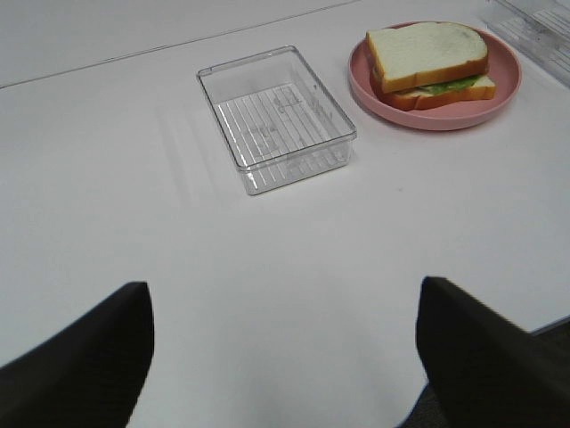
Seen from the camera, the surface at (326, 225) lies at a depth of 443 millimetres.
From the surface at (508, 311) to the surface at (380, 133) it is 243 millimetres.
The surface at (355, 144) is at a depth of 518 millimetres.
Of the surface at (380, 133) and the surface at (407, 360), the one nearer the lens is the surface at (407, 360).
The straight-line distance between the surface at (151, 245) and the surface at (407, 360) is 259 millimetres.
